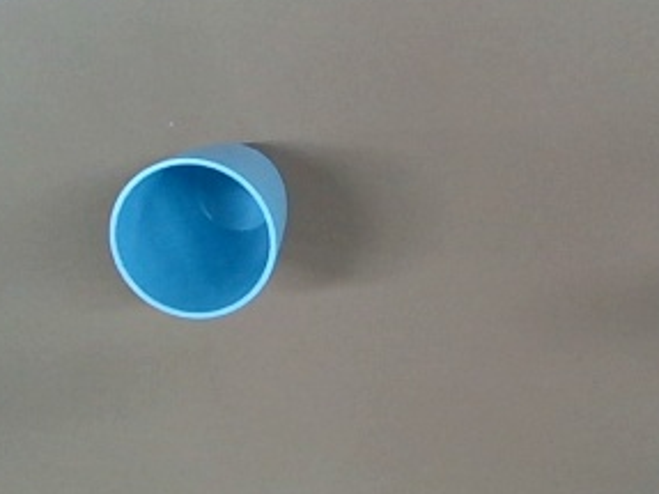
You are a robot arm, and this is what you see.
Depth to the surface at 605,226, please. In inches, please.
19.9 in
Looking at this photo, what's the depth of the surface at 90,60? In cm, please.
51.1 cm
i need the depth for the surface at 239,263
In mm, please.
492 mm
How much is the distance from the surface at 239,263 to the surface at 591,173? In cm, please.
20.5 cm
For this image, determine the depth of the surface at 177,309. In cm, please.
44.2 cm
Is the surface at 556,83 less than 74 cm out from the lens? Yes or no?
yes
